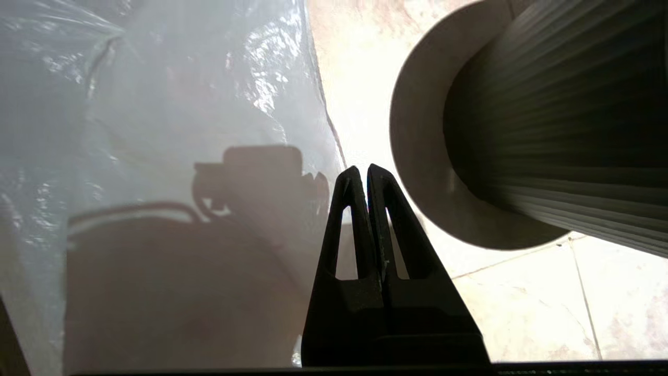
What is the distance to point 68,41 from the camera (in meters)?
0.336

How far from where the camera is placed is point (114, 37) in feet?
1.118

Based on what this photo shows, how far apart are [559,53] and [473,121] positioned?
0.121 metres

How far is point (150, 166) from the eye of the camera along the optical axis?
34.1cm

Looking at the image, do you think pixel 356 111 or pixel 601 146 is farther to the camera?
pixel 356 111

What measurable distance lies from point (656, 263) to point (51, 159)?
26.86 inches

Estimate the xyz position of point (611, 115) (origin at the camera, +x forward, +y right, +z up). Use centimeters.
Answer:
(15.0, 12.5, 3.5)

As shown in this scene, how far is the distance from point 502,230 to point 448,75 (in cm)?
18.3

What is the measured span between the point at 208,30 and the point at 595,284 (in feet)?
1.698

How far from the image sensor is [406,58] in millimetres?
377

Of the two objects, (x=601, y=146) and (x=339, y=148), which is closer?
(x=601, y=146)

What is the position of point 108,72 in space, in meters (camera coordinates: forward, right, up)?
(0.345, -0.230, 0.122)

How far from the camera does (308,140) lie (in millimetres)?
359

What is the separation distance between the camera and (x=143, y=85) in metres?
0.347

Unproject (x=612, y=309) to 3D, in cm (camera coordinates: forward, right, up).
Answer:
(39.5, 32.9, -13.9)

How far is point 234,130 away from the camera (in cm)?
34.3

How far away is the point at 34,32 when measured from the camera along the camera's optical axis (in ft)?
1.076

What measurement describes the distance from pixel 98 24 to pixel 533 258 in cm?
52.8

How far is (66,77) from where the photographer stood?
0.342 metres

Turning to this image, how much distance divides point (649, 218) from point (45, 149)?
0.479 m
